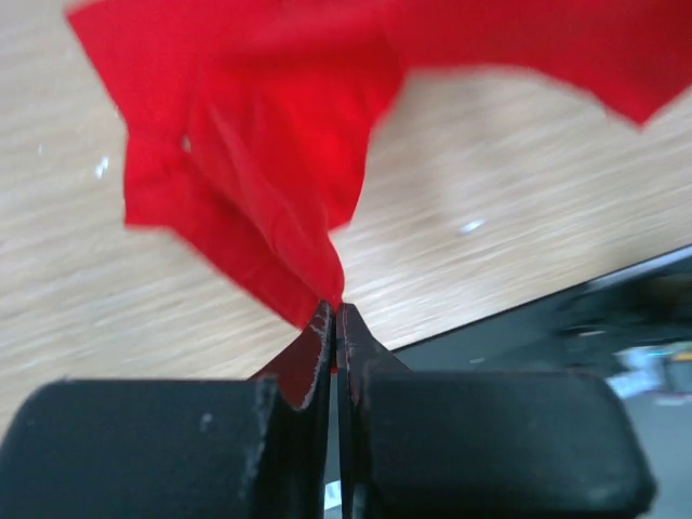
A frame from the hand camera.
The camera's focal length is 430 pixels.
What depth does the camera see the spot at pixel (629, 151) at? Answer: approx. 45.9 centimetres
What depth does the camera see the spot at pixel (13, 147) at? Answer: approx. 40.5 centimetres
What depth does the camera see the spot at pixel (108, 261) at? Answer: approx. 41.1 centimetres
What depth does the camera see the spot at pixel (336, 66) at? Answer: approx. 40.2 centimetres
